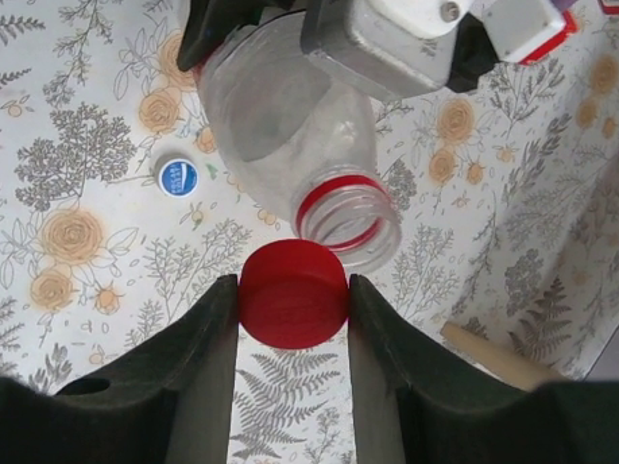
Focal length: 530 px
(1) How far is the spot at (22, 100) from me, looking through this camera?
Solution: 33.0 cm
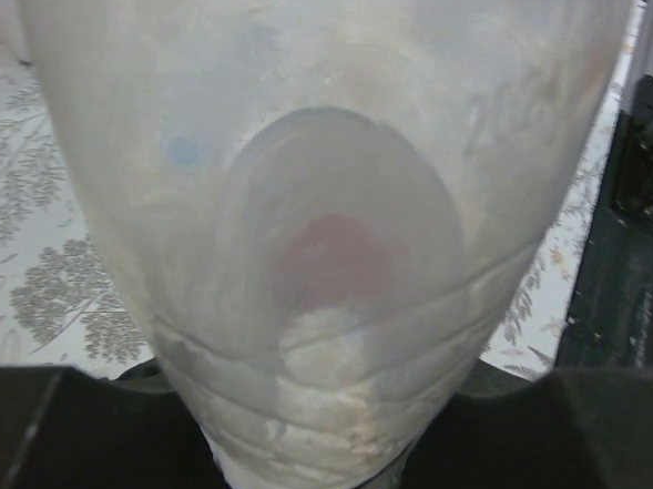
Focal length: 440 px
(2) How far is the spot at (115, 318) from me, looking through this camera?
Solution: 26.2 cm
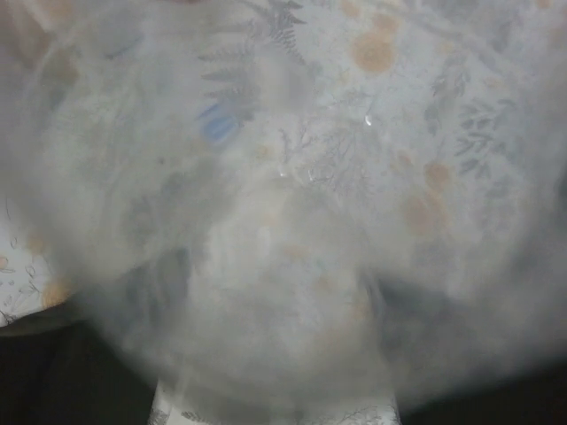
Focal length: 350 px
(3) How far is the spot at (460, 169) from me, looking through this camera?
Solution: 33.7 cm
